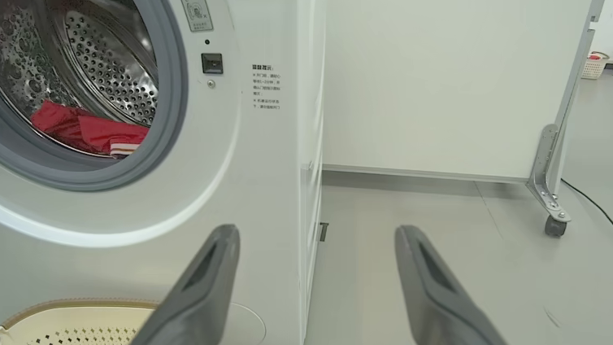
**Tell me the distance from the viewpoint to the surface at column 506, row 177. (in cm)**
106.8 cm

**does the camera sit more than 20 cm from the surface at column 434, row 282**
no

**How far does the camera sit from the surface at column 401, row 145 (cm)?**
106.7 cm

